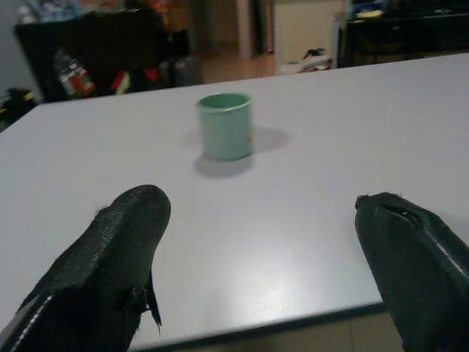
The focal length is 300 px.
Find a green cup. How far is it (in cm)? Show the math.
Pixel: (226, 125)
Edges: (200, 127), (252, 126)
Size in the image = √((252 - 200)² + (127 - 126)²) = 52 px
Physical size ≈ 6.6 cm
Depth = focal length × physical size / size in the image = 300 × 6.6 / 52 = 38.1 cm
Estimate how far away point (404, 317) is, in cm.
7.4
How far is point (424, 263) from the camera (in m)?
0.067
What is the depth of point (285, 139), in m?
0.437
